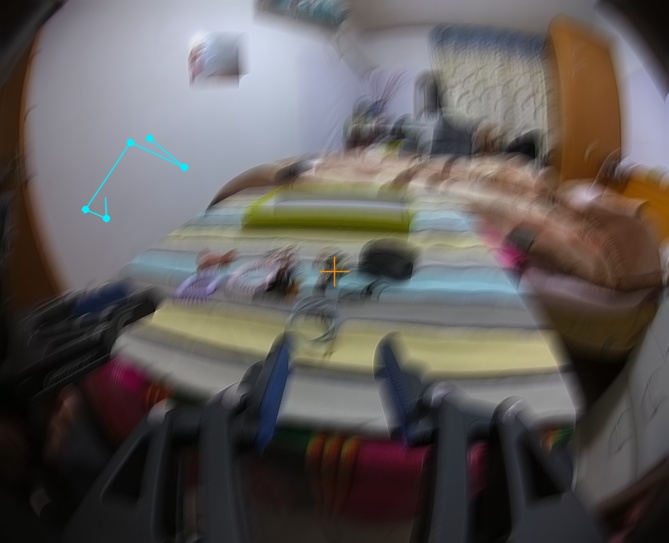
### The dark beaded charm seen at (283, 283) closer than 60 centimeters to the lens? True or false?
True.

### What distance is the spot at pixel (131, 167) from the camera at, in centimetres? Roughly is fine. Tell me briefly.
Estimated at 106 centimeters.

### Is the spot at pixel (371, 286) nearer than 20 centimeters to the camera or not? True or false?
False.

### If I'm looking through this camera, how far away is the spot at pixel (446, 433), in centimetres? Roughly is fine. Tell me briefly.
About 6 centimeters from the camera.

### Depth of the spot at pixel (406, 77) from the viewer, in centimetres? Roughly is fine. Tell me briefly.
The depth is 215 centimeters.

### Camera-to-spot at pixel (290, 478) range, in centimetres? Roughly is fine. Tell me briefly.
Approximately 13 centimeters.

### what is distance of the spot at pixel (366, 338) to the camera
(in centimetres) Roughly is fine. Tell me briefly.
Approximately 20 centimeters.

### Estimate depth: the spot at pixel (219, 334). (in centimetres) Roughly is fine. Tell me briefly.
I'd say 21 centimeters.

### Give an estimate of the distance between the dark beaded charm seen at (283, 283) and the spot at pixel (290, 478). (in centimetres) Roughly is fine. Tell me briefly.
I get 18 centimeters.

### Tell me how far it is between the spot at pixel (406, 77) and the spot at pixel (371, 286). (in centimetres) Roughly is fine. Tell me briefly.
Around 310 centimeters.

